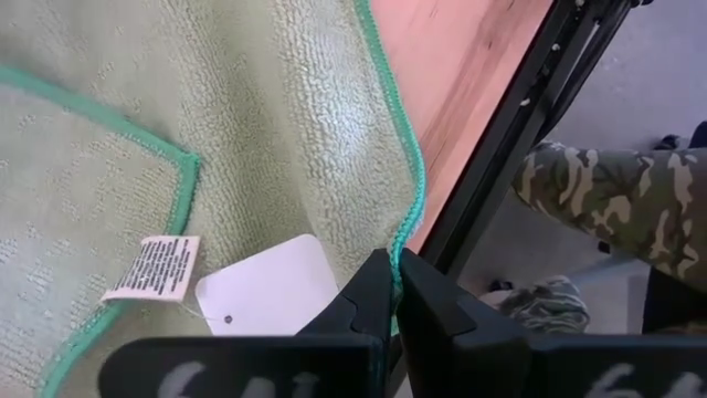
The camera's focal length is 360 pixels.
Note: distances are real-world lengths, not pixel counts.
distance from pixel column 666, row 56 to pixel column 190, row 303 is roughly 119.1 centimetres
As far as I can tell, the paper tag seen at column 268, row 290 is 14.2 centimetres from the camera.
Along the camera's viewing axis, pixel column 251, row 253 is 14.3 centimetres out.
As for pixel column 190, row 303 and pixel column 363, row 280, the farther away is pixel column 190, row 303.
